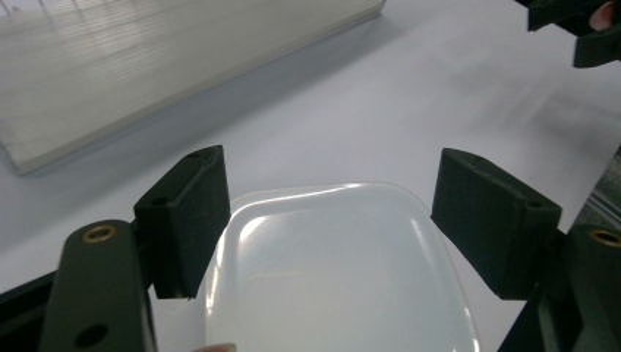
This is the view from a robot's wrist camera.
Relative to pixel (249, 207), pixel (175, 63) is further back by 41 millimetres.
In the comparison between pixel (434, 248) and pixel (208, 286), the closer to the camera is pixel (208, 286).
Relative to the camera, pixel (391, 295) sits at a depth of 216 millimetres.
